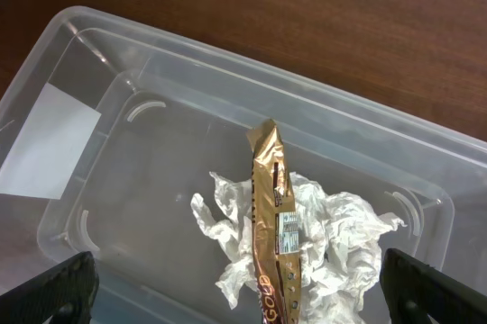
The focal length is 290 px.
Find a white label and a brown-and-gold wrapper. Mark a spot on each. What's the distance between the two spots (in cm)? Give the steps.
White label: at (41, 161), depth: about 21.7 cm
Brown-and-gold wrapper: at (275, 229), depth: about 21.0 cm
Offset in the image plane: about 18.1 cm
Depth offset = 21.7 - 21.0 = 0.7 cm
Distance = sqrt(offset in the image plane^2 + depth offset^2) = sqrt(18.1^2 + 0.7^2) = 18.1 cm
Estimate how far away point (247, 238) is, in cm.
22.4
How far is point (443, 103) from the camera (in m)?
0.265
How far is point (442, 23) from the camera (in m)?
0.278
